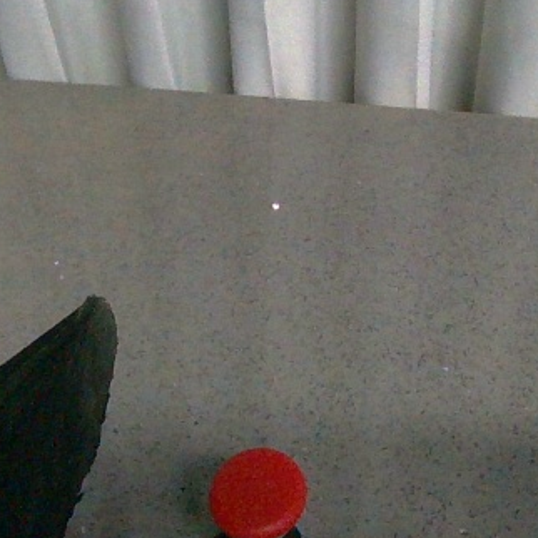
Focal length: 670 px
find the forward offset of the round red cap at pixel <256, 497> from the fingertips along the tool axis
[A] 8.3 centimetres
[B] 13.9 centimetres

A

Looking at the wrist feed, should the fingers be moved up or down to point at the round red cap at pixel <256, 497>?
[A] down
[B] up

A

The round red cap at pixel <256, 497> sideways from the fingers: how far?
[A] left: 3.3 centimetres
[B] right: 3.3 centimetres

A

